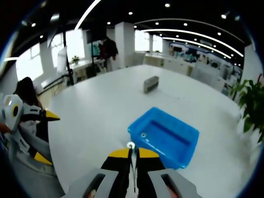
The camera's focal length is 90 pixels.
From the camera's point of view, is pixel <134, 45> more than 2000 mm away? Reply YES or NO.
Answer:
YES.
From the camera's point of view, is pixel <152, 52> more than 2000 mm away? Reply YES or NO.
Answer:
YES.
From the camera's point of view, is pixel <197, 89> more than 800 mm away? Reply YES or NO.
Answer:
NO.
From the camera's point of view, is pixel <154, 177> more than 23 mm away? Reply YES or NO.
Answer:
YES.
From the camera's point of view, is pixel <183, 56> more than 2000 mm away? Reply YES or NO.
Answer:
YES.
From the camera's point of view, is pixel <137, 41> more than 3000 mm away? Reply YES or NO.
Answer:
YES.
